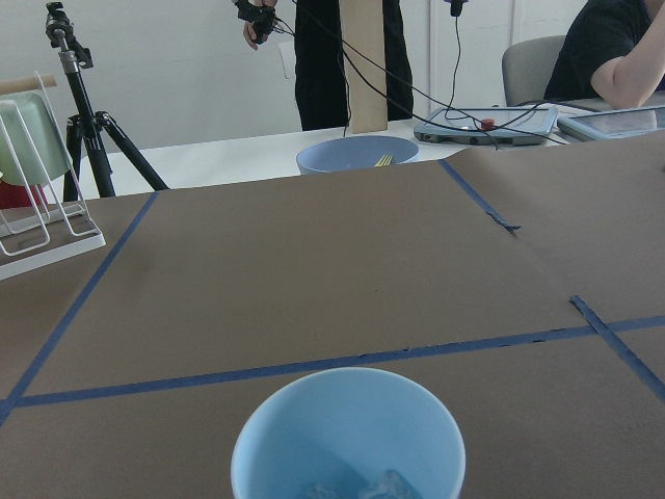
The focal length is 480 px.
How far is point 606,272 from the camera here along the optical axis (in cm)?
39.1

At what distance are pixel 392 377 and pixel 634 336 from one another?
0.224m

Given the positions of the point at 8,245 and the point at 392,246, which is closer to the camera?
the point at 392,246

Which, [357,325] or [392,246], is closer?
[357,325]

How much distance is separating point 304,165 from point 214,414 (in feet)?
1.739

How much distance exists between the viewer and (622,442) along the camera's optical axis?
250 mm

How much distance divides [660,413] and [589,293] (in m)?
0.120

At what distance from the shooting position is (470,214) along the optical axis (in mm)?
511

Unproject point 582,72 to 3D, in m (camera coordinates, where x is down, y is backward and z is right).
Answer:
(-0.479, -1.282, 0.663)

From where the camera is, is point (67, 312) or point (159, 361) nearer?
point (159, 361)

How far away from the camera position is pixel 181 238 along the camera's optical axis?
0.525 m

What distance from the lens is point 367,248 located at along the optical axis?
46.4 centimetres

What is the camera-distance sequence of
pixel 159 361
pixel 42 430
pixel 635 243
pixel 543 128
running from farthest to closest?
pixel 543 128
pixel 635 243
pixel 159 361
pixel 42 430

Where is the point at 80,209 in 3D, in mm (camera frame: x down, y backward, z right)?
(-54, -610, -319)

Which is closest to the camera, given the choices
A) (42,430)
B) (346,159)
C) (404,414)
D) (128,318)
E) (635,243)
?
(404,414)

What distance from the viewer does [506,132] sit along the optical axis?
3.354ft

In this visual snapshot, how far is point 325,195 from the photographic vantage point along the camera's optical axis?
23.55 inches

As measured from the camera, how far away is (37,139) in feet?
1.631

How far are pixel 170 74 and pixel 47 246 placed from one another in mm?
2003

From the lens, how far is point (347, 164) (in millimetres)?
840

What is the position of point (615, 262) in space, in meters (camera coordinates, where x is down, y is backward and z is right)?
(0.009, -0.403, 0.236)

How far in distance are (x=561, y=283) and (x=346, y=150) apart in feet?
1.730

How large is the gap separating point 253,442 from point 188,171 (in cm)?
99.6
